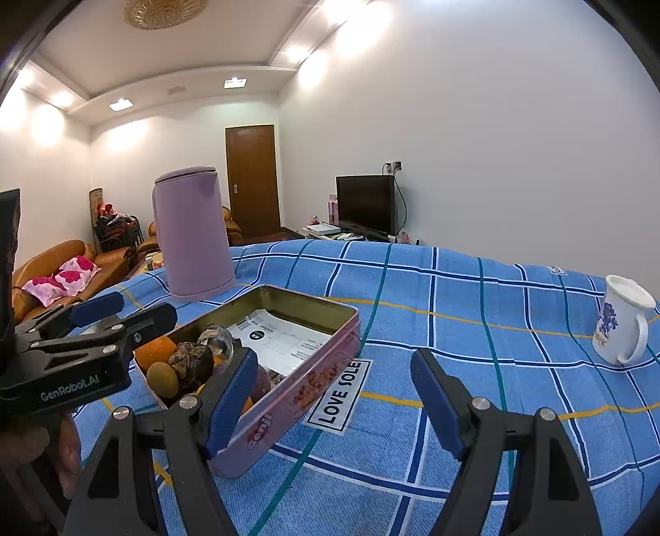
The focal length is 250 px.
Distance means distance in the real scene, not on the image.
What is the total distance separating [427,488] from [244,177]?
14.836 feet

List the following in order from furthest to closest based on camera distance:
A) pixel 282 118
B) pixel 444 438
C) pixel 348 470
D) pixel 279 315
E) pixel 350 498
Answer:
pixel 282 118
pixel 279 315
pixel 348 470
pixel 350 498
pixel 444 438

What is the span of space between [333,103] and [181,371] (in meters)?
2.86

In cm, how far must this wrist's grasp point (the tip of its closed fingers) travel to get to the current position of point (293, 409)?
8.7

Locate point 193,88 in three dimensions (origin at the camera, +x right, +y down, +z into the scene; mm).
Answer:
(-2195, -3079, 2609)

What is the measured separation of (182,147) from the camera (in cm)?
320.6

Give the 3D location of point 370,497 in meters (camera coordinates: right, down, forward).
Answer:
(0.024, 0.137, 0.119)

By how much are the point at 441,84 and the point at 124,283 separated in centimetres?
183.0

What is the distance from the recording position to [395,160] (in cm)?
171.4

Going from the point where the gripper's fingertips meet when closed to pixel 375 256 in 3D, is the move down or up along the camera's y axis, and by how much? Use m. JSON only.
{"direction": "up", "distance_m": 0.083}

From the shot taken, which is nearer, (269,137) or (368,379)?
(368,379)

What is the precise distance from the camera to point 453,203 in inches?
54.31

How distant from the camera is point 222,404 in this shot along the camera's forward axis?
7.7 cm

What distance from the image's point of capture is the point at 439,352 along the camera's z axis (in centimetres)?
25.3

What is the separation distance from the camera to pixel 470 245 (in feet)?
4.42

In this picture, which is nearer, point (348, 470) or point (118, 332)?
point (118, 332)

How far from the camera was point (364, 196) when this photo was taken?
6.442 feet

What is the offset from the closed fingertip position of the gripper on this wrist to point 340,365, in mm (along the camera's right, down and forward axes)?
(6, 42, 105)

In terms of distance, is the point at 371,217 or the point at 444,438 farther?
the point at 371,217

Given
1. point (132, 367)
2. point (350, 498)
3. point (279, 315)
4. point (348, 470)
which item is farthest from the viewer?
point (279, 315)

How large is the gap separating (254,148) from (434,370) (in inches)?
181.26

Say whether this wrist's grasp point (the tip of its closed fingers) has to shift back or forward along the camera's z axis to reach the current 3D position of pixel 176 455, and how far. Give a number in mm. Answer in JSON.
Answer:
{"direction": "back", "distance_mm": 80}

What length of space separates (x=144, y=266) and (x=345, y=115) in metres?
2.33

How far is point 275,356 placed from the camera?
0.27m

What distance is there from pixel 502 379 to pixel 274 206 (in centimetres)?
453.3

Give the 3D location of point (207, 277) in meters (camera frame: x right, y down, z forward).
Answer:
(-0.218, -0.011, 0.402)

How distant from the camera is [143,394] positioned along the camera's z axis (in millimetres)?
192
